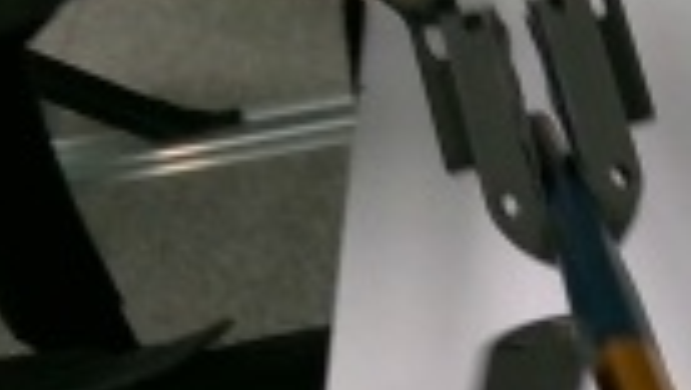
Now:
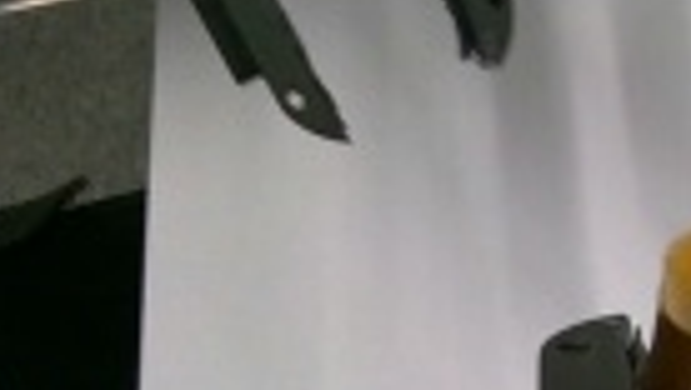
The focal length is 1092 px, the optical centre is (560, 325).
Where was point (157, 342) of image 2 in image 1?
out of view
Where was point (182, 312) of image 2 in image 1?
out of view
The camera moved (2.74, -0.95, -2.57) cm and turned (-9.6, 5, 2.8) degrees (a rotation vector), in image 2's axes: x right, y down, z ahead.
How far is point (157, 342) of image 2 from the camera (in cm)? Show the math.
Same point in image 1: out of view, so can't triangulate
Depth by eye ≈ 29.0 cm
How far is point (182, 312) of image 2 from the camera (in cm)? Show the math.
Same point in image 1: out of view, so can't triangulate
Depth by eye ≈ 29.2 cm
